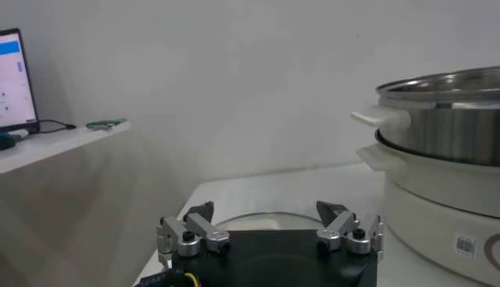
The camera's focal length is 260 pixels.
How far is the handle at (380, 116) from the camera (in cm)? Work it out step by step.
True span ≈ 7.5 cm
Edge pixels: (351, 114), (410, 118)
Apparent span = √((410 − 351)² + (118 − 114)²) = 59 px
Distance from the camera = focal length × true span ÷ apparent span = 260 × 7.5 ÷ 59 = 33.1 cm
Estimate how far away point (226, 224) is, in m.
0.50
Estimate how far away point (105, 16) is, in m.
0.65
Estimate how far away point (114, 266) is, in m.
0.87
